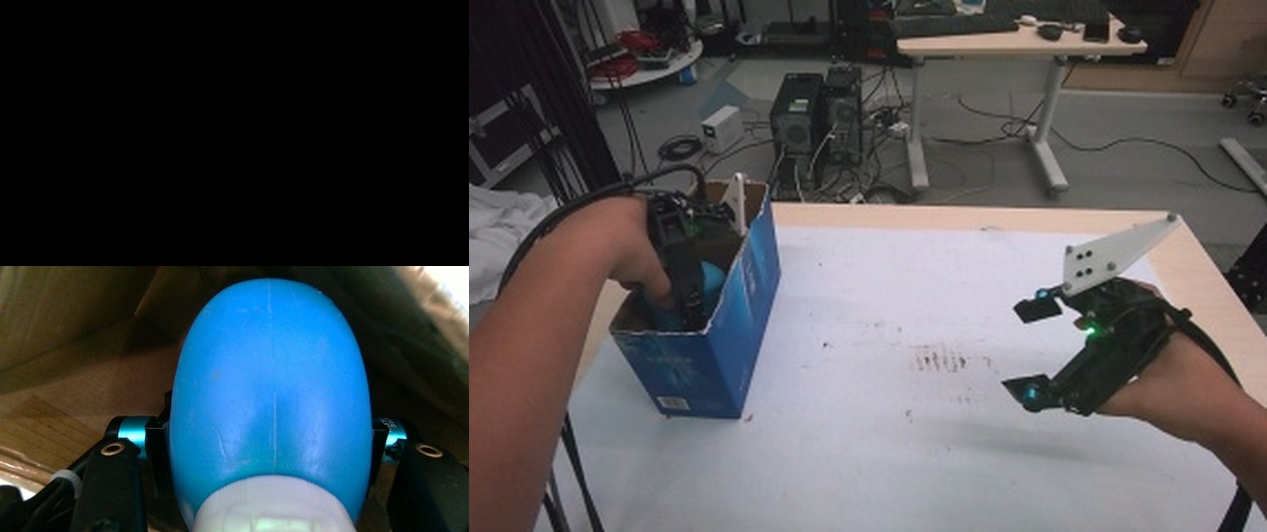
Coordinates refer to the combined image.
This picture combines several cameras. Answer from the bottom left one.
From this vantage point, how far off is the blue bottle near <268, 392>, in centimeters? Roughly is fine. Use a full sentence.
From where the picture was taken, the blue bottle near <268, 392> is about 6 centimeters away.
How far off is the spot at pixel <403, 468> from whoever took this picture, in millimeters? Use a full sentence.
Measured from the camera, the spot at pixel <403, 468> is 70 millimeters away.
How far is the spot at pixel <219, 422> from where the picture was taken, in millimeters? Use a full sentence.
The spot at pixel <219, 422> sits 64 millimeters from the camera.
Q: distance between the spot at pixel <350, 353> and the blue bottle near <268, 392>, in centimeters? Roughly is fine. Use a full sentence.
Going straight from the spot at pixel <350, 353> to the blue bottle near <268, 392> covers 3 centimeters.
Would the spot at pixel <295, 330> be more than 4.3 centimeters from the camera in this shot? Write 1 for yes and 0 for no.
1
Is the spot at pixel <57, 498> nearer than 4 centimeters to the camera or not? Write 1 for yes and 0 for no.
0
